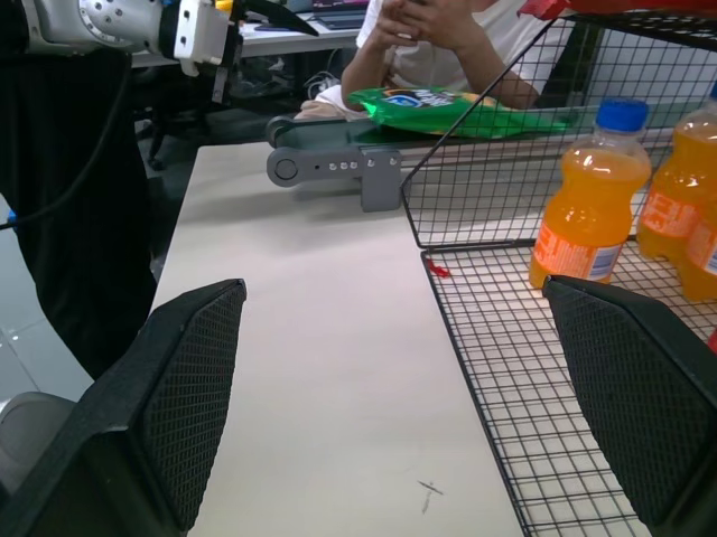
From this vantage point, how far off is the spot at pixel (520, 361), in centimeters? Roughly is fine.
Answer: around 31 cm
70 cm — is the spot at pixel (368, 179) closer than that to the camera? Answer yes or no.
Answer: yes
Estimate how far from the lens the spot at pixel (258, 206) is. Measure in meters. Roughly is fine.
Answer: around 0.49 m
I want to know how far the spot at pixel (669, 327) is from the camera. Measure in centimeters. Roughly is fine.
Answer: around 7 cm
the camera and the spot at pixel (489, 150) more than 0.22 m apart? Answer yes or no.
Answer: yes
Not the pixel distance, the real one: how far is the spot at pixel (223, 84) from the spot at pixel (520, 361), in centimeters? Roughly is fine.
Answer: around 34 cm
